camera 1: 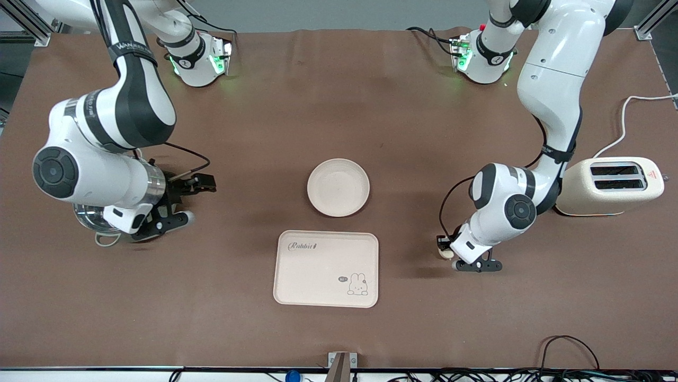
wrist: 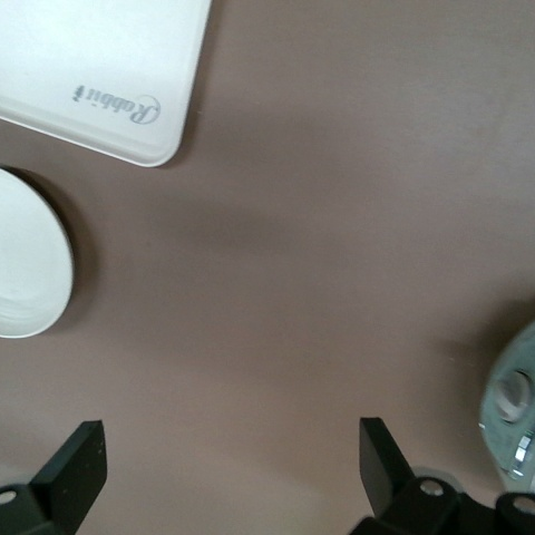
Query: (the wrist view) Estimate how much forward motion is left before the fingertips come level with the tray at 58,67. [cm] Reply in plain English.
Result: Measured along the approach axis, the fingertips are short of the tray at 58,67 by 27.0 centimeters.
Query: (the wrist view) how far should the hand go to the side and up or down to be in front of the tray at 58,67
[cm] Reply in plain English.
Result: To aim the arm at the tray at 58,67, jog it 17.9 centimeters left and 22.1 centimeters up.
